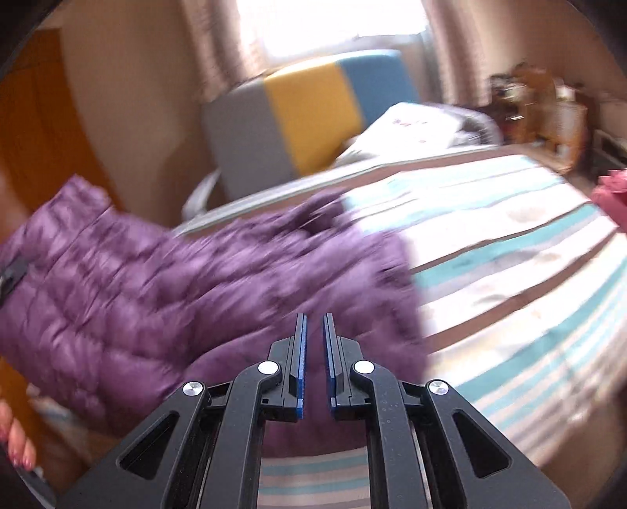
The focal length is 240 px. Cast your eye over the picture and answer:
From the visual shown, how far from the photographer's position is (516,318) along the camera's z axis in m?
0.151

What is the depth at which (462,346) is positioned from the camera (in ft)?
0.512

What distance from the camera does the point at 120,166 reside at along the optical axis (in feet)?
3.819

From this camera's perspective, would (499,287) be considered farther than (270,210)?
No

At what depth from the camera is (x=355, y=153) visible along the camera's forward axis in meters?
0.726

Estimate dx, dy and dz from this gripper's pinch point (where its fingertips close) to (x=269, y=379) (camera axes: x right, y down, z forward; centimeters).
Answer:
(-1.6, 0.3, -5.8)

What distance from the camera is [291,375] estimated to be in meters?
0.076

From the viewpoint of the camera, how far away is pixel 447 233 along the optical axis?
25.5 centimetres

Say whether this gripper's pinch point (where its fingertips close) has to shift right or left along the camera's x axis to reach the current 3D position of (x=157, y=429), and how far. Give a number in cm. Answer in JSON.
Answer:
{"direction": "left", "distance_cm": 4.6}

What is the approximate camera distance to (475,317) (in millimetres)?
170

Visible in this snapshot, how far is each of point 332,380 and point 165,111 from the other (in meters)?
1.618

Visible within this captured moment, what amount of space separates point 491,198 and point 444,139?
0.581 m

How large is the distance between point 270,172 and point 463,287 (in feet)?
3.451

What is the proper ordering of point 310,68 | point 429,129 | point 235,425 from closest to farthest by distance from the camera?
1. point 235,425
2. point 429,129
3. point 310,68

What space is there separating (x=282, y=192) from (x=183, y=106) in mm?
1194

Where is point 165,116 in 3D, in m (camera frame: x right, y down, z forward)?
(-0.898, -0.865, 1.066)

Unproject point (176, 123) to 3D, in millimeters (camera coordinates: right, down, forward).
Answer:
(-831, -817, 1113)

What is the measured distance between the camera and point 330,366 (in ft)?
0.266

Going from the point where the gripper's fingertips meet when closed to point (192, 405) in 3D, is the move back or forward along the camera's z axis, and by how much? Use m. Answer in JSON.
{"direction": "back", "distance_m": 0.074}

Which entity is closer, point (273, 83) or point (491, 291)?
point (491, 291)

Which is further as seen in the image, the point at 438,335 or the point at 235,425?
the point at 438,335

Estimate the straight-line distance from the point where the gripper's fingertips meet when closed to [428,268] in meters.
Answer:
0.153

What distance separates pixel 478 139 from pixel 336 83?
69.4cm

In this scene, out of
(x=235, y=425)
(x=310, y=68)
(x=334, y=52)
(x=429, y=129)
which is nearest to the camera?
(x=235, y=425)

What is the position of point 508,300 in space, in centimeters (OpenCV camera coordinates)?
(17.7, 3.7, 16.7)

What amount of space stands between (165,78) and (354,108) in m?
1.119

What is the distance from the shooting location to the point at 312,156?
1.075m
